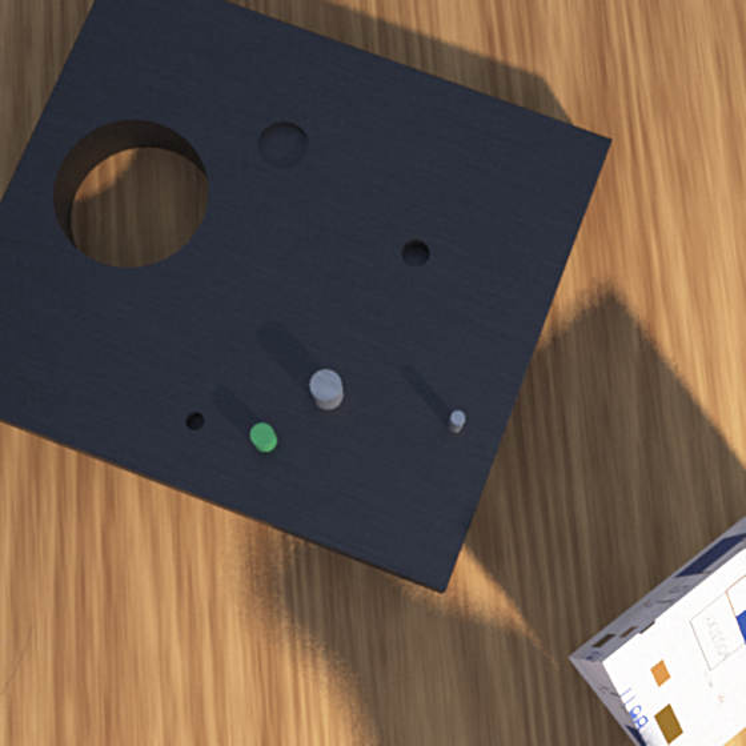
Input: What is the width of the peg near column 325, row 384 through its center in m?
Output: 0.01
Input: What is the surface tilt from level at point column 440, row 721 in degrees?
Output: 0
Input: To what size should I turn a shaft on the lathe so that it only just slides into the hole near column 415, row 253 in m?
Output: 0.01
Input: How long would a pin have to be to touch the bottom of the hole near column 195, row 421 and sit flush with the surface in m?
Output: 0.01
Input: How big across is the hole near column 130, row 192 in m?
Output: 0.05
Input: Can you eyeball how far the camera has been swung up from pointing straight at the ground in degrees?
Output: 11
